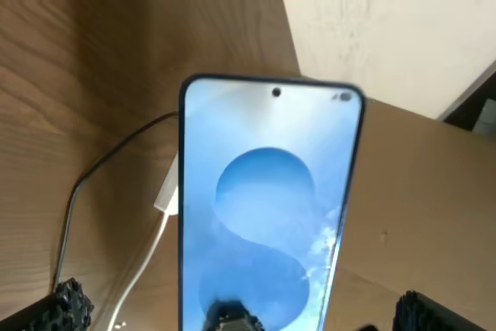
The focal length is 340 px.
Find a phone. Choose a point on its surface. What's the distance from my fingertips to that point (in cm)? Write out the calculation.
Where the fingertips would meet: at (240, 309), depth: about 9.5 cm
Phone: at (269, 129), depth: about 13.6 cm
Ahead = object depth - fingertip depth = 13.6 - 9.5 = 4.1 cm
Right of the fingertips: about 1.1 cm
Down from the fingertips: about -5.7 cm
Straight-line distance = sqrt(ahead^2 + right^2 + down^2) = sqrt(4.1^2 + 1.1^2 + (-5.7)^2) = 7.1 cm
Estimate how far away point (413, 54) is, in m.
0.591
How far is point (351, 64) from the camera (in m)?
0.730
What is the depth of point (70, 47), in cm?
27.4
